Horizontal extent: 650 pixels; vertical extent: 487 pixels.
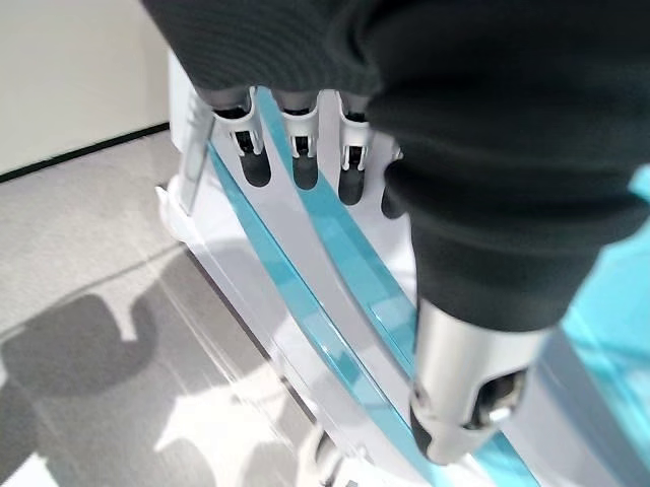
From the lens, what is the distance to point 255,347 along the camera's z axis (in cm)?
62.9
